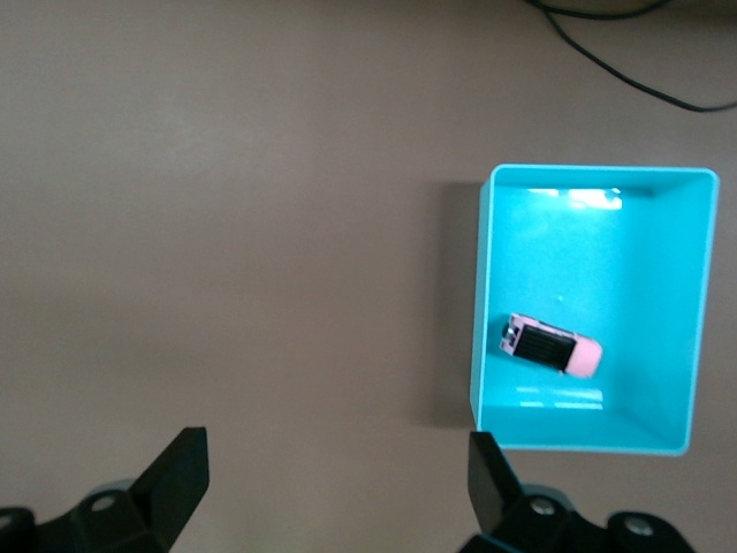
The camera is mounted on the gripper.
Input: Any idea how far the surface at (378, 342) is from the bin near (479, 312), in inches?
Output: approx 5.6 inches
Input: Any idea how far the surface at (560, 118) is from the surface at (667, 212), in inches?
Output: approx 6.9 inches
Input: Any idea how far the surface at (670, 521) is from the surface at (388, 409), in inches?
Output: approx 16.6 inches
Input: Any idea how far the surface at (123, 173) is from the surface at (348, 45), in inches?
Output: approx 13.4 inches
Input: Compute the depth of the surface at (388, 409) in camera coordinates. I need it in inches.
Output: 24.1 inches, roughly.
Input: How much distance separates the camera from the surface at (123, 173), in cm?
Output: About 59.0 centimetres.
